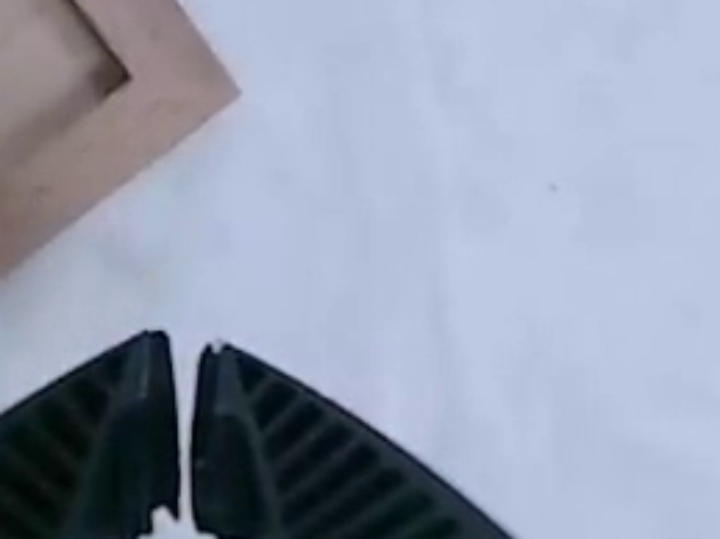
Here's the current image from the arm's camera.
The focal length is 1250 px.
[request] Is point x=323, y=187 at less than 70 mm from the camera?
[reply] no
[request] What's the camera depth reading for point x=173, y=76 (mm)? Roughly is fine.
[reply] approx. 165 mm
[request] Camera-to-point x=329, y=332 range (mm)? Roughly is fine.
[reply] approx. 176 mm
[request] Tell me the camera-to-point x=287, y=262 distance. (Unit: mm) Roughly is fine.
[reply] approx. 173 mm
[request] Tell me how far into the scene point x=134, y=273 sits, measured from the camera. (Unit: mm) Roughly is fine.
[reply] approx. 170 mm
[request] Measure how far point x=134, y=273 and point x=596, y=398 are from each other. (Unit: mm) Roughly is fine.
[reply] approx. 68 mm
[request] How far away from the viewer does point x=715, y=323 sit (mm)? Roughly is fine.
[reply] approx. 183 mm
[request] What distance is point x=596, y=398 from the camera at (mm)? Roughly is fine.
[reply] approx. 183 mm
